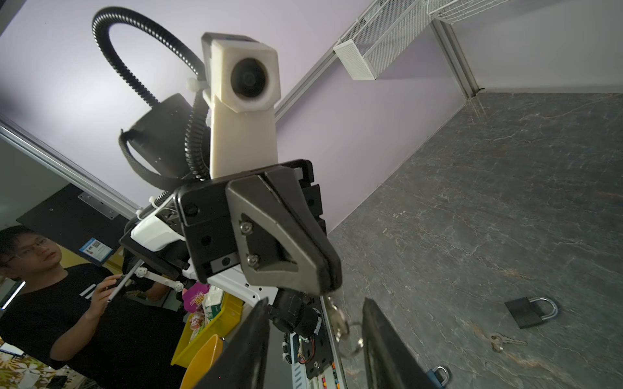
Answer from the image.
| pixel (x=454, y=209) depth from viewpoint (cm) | 48.3 |
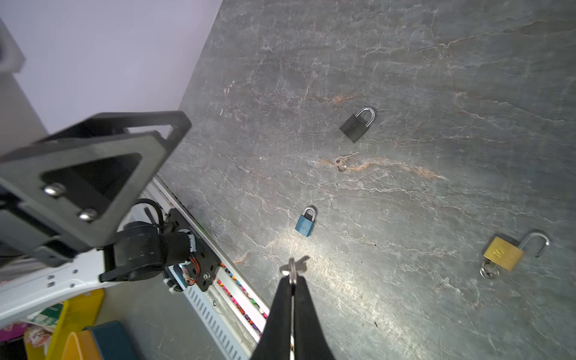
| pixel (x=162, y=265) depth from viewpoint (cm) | 36.2 |
